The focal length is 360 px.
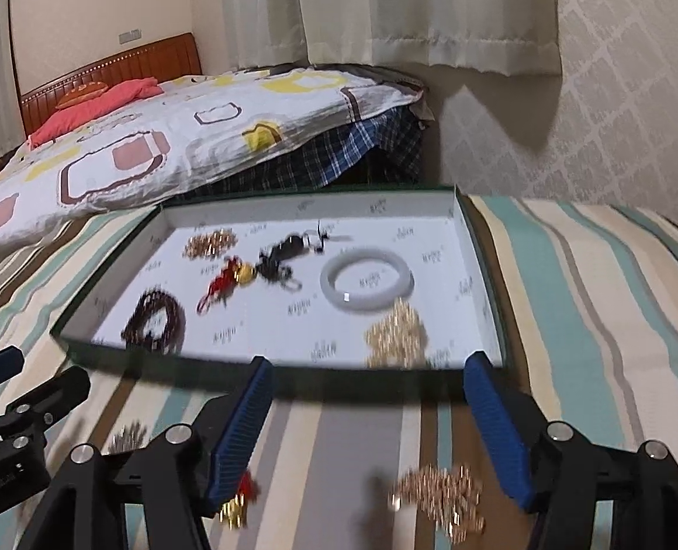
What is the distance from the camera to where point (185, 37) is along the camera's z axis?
2.007 meters

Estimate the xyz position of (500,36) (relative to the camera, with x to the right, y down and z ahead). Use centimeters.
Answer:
(29.7, -45.9, 52.0)

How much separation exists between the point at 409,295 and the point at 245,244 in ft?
0.554

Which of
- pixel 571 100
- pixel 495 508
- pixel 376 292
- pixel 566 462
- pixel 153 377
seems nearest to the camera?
pixel 566 462

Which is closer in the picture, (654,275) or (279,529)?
(279,529)

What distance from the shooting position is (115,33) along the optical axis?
1.709 m

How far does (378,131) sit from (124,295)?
0.644 metres

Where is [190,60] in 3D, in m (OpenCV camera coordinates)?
(-1.117, -1.549, 2.108)

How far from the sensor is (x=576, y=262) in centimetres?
26.1

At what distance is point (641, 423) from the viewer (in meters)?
0.142

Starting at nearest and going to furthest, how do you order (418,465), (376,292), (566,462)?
(566,462) < (418,465) < (376,292)

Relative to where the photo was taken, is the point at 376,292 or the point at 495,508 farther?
the point at 376,292

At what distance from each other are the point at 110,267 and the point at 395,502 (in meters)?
0.309

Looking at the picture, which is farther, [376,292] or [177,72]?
[177,72]

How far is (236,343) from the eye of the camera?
239 millimetres

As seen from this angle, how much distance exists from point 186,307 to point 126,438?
123mm

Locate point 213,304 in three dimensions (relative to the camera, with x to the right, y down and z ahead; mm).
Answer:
(-100, 23, 274)

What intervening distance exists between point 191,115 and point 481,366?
0.876m

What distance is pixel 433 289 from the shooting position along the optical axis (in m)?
0.259

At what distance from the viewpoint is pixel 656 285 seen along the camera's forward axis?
226 mm

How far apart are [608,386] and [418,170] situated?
908mm

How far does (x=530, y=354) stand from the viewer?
201 millimetres

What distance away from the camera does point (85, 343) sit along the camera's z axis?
0.671 ft
